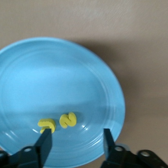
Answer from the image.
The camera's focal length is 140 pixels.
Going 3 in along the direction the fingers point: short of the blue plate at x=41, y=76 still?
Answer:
Nope
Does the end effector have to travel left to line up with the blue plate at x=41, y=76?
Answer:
Yep
